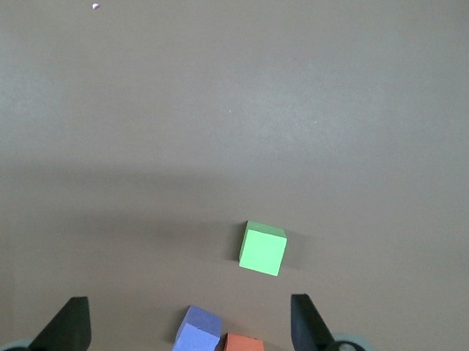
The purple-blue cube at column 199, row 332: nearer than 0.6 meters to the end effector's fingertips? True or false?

true

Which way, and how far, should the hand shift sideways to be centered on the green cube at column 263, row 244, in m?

0.088 meters right, roughly.

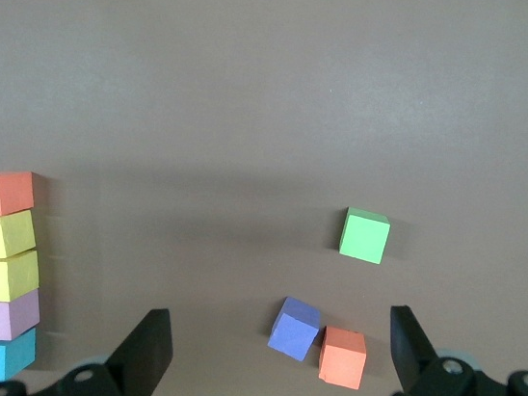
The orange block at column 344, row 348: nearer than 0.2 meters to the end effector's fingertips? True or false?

false

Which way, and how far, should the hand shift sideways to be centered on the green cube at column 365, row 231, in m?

0.098 meters right, roughly.

